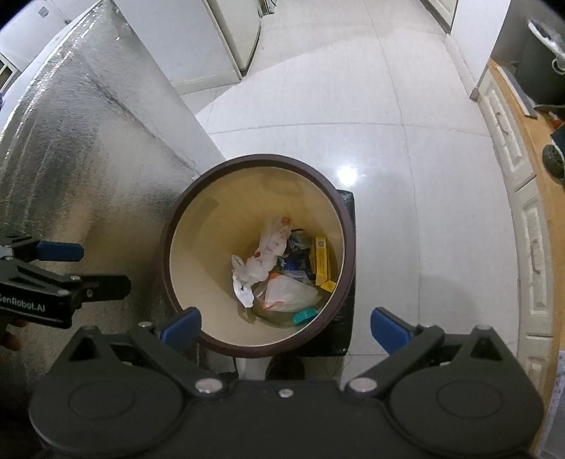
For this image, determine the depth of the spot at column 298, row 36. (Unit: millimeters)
1067
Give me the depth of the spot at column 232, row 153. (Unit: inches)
37.5
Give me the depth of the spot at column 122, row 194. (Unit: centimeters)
34.1
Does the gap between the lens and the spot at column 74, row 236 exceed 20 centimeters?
yes
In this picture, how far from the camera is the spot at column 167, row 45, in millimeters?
788
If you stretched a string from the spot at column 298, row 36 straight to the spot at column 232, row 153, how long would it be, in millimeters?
804
